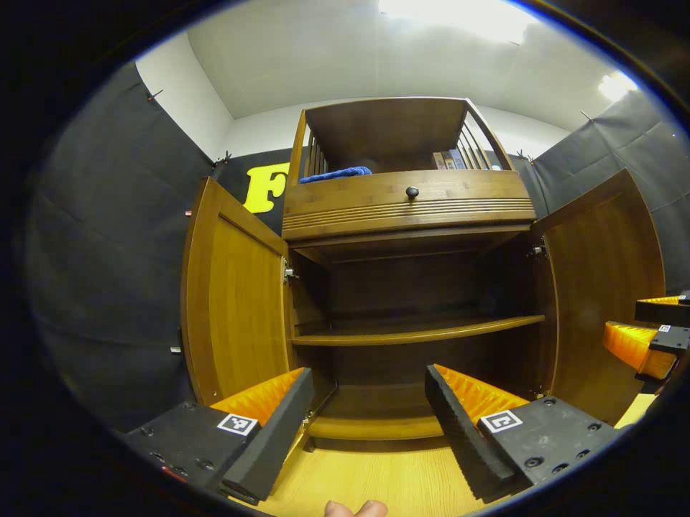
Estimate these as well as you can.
- Tell me the depth offset from the small black round knob at column 412, row 192 to the blue cloth at column 336, row 174. In inches, please.
- About 4.6 inches.
- I'd like the distance from the camera to the spot at column 211, row 241. In inches, please.
- About 9.0 inches.
- If you measured straight from the small black round knob at column 412, row 192 to the blue cloth at column 336, row 174 with a ruler, what would you get in inches?
- About 8.5 inches.
- How far away does the spot at column 172, row 253 sit from the point where this was shot in inches?
- About 31.6 inches.
- So how far away from us is the spot at column 296, row 99 in this picture in inches?
- About 66.8 inches.
- Please tell me whether the spot at column 376, row 435 or the spot at column 481, row 138 is farther from the camera.
- The spot at column 481, row 138.
